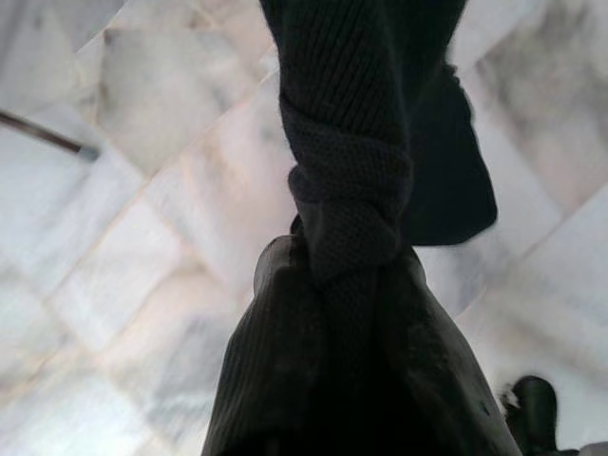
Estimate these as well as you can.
pixel column 140, row 222 depth estimate = 27 inches
estimated depth of pixel column 512, row 299 = 25 inches
pixel column 140, row 259 observed depth = 27 inches
pixel column 191, row 240 z distance from camera = 27 inches
foreground pick, pixel column 326, row 88 vs pixel column 224, row 30 = pixel column 326, row 88
